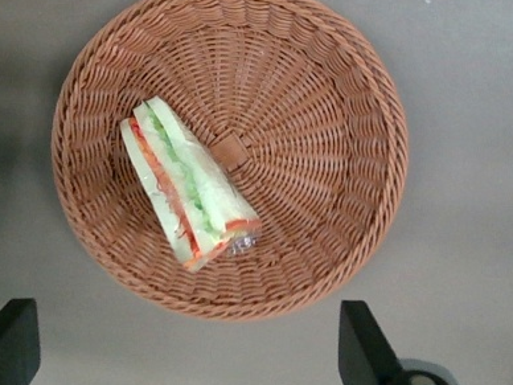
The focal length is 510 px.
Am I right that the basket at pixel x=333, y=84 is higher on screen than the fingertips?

Yes.

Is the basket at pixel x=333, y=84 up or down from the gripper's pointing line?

Up.

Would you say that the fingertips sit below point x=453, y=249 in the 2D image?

Yes.

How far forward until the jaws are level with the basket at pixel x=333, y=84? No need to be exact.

About 30 cm.

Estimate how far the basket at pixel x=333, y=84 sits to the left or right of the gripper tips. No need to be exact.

Right by 10 cm.

